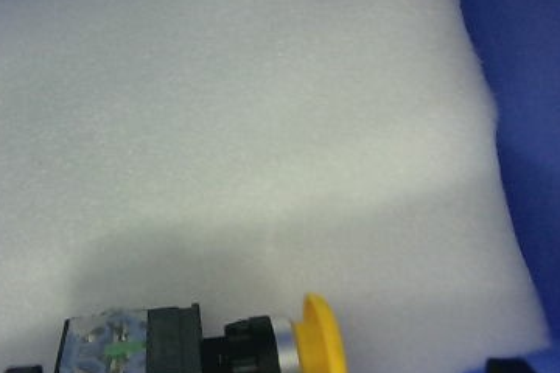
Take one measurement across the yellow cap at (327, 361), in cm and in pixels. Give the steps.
Real size: about 1.1 cm
Endpoints: (300, 366), (343, 359)
Size in pixels = sqrt((343 - 300)^2 + (366 - 359)^2) = 44 px
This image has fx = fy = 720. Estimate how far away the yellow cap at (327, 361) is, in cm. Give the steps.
Distance from the camera = focal length * real size / size in pixels = 720 * 1.1 / 44 = 18.0 cm
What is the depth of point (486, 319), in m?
0.238
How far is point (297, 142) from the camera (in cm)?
22.4
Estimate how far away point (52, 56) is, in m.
0.211
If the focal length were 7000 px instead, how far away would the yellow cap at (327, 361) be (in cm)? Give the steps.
Distance from the camera = focal length * real size / size in pixels = 7000 * 1.1 / 44 = 175.0 cm
